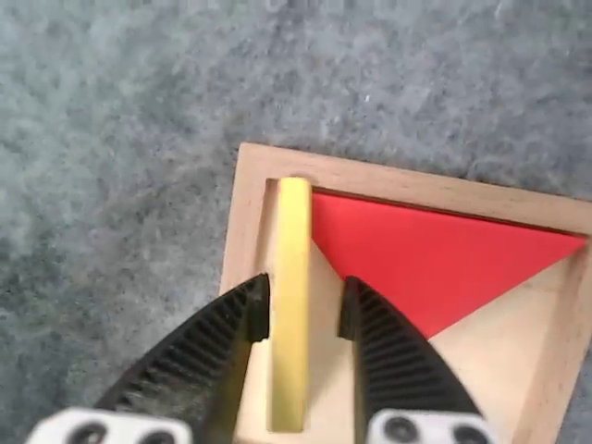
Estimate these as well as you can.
the spot at 113,247 distance from the spot at 443,132 (cm)	12.6
less depth (the spot at 113,247 vs the spot at 443,132)	spot at 443,132
the spot at 300,180 camera range (cm)	12.8
distance from camera to the spot at 361,28 (cm)	13.3
camera depth of the spot at 365,267 (cm)	13.7
